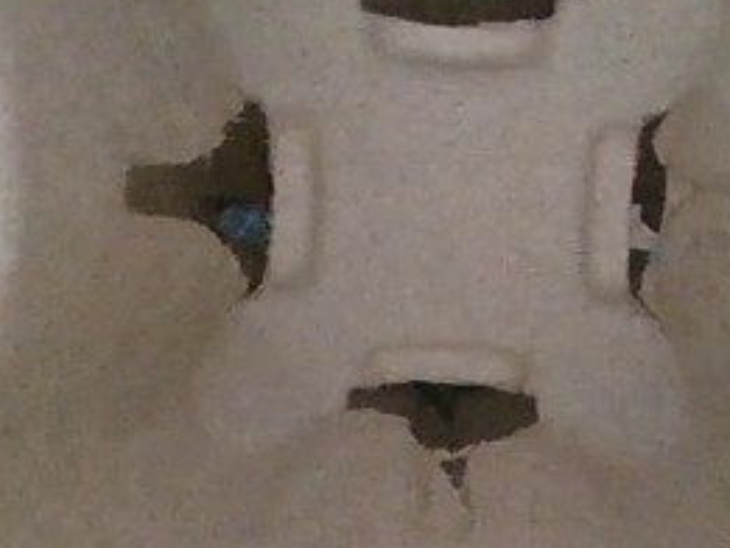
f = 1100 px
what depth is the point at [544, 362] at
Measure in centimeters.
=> Approx. 12.4cm.
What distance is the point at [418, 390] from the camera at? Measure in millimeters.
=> Approx. 125mm.
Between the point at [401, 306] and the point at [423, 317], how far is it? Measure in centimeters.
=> Approx. 0.3cm.
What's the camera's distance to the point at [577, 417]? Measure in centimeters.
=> Approx. 12.2cm.
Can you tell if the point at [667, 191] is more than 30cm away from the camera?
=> No.
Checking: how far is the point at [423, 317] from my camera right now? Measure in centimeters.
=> Approx. 12.5cm.
